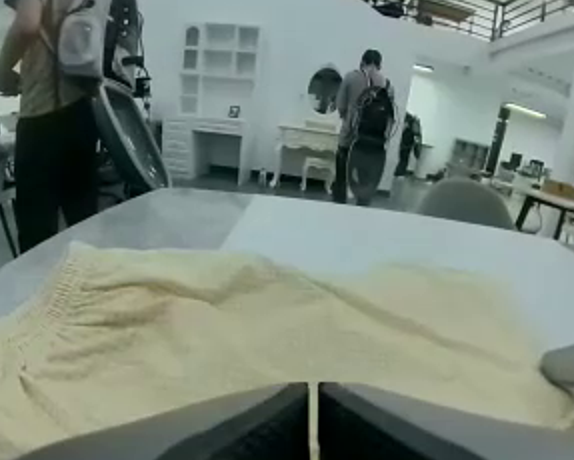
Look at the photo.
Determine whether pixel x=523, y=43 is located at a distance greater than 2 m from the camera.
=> yep
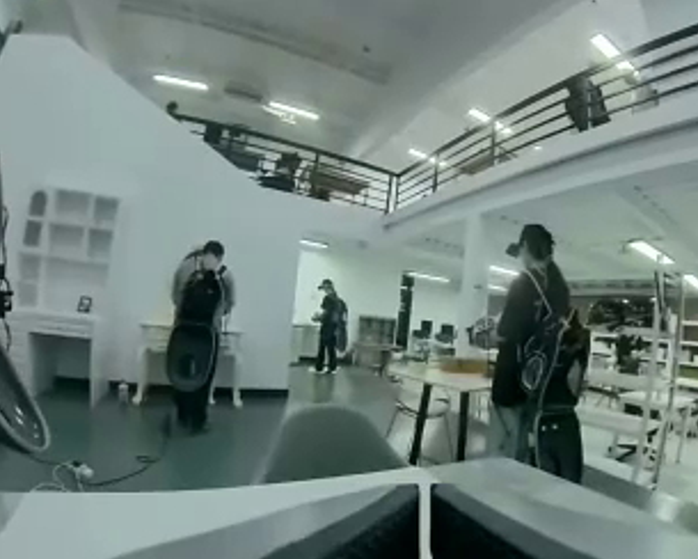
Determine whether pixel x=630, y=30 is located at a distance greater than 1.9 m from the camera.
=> yep
